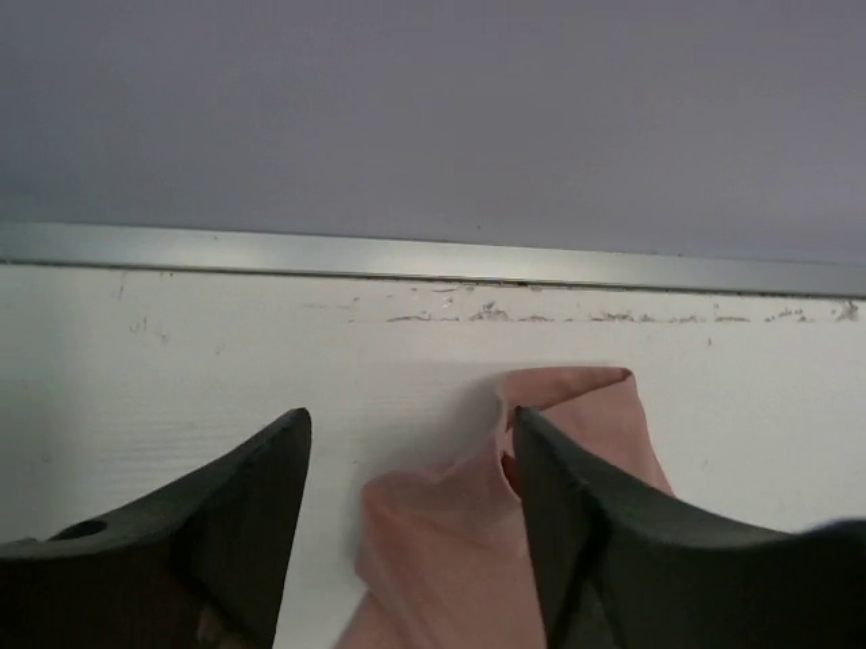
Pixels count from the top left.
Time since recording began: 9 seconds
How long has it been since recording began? It has been 9 seconds since recording began.
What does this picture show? A dark two-fingered gripper is positioned over a crumpled piece of pink fabric on a scuffed white surface.
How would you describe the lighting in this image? Dim and uneven
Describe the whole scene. A pale, scuffed surface fills the middle of the view, bordered by a metallic strip with a plain grey area beyond it. Crumpled pink cloth lies on the pale surface toward the bottom. Two dark gripper fingers reach in from the lower edge, one of them overlapping the cloth.
tool tip to the metal rail near <407, 256>, distance please
Round it. Reply in plain English. About 6 inches from the metal rail near <407, 256>.
How far away from the fingertips is the bunched pink sleeve near <447, 541>? Round it. Reply in plain English. 5 inches away.
